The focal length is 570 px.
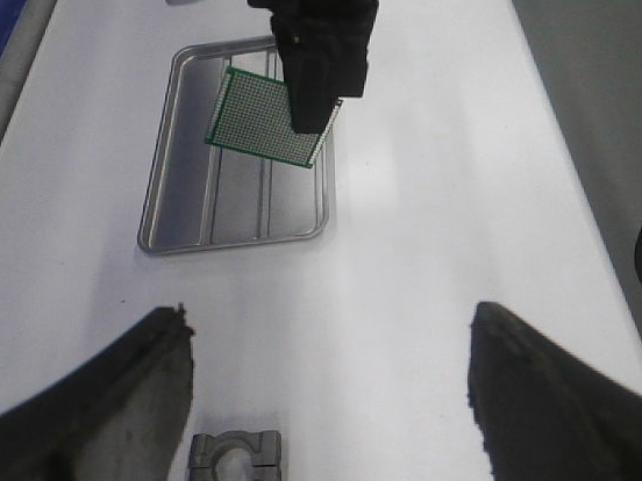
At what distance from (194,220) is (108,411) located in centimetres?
35.1

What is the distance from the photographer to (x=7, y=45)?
0.53 m

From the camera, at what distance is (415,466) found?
320 millimetres

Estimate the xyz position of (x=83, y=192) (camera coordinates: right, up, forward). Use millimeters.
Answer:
(-187, 38, 452)

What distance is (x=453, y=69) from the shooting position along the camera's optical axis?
0.48 meters

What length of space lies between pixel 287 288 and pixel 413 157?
141mm

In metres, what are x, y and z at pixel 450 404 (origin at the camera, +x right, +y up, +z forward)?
(0.074, -0.094, 0.335)

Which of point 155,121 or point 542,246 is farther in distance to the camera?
point 155,121

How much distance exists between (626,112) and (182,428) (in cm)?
146.9

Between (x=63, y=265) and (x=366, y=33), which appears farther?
(x=63, y=265)

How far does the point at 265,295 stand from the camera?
38.6 cm

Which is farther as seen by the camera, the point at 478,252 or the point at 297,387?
the point at 478,252

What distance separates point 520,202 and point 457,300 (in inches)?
3.47

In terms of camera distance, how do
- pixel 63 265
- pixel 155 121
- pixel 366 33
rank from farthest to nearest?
pixel 155 121
pixel 63 265
pixel 366 33

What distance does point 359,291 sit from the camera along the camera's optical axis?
0.38 metres

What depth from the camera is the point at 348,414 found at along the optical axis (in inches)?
13.34

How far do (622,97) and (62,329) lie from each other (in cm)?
137.7

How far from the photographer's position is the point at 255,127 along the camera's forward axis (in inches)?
15.00

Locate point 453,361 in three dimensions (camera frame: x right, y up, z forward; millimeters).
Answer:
(79, -72, 347)

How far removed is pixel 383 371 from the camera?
1.148 feet

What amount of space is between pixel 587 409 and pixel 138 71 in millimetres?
523

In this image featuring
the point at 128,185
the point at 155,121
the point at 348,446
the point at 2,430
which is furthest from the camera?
the point at 155,121

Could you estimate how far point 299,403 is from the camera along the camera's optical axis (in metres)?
0.34
